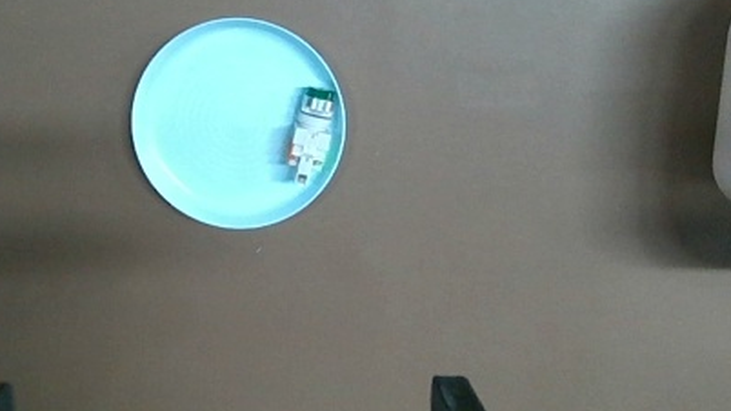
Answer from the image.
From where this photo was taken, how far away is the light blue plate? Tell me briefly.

Somewhere near 0.631 m.

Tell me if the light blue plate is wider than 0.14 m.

Yes

